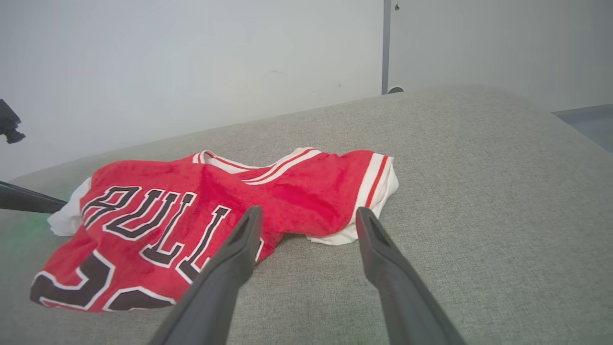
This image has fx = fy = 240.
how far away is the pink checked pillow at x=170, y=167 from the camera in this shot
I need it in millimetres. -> not in the image
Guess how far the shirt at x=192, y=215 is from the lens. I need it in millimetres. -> 200
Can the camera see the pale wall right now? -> yes
